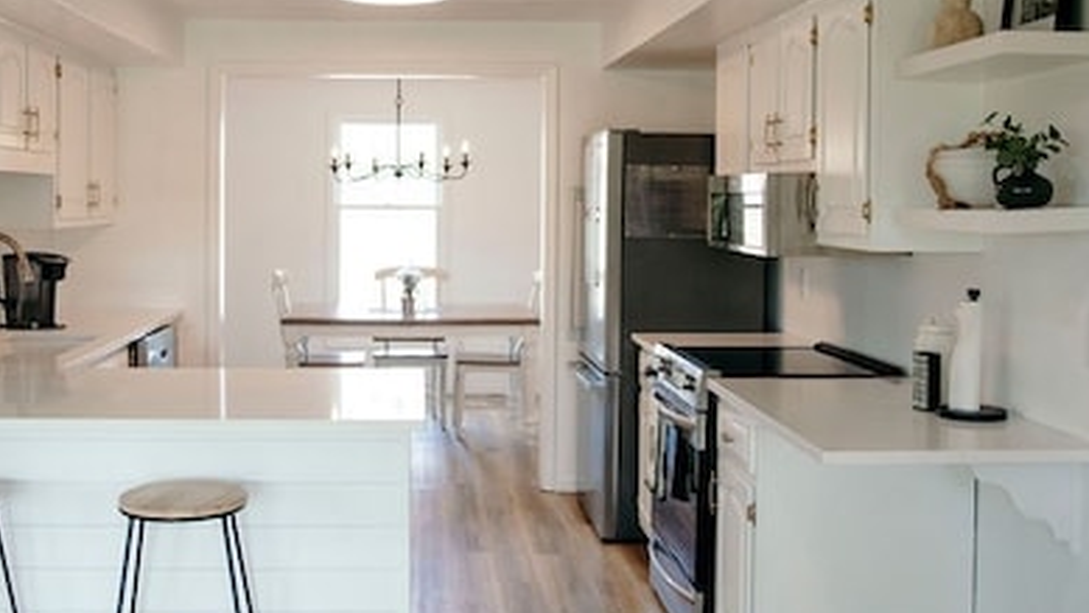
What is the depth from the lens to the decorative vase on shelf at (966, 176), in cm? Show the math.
Edges: (927, 173), (995, 173)
Real span across the view ≈ 17.3 cm
Span in the image = 995 - 927 = 68 px
Focal length ≈ 1110 px
Distance = focal length * real span / span in the image = 1110 * 17.3 / 68 = 282.4 cm
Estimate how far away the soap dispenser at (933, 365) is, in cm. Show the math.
Edges: (935, 319), (924, 411)
Real span across the view ≈ 25.2 cm
Span in the image = sqrt((935 - 924)^2 + (411 - 319)^2) = 93 px
Distance = focal length * real span / span in the image = 1110 * 25.2 / 93 = 300.8 cm
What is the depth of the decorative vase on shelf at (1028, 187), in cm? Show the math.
Edges: (996, 188), (1054, 188)
Real span across the view ≈ 13.4 cm
Span in the image = 1054 - 996 = 58 px
Distance = focal length * real span / span in the image = 1110 * 13.4 / 58 = 256.4 cm
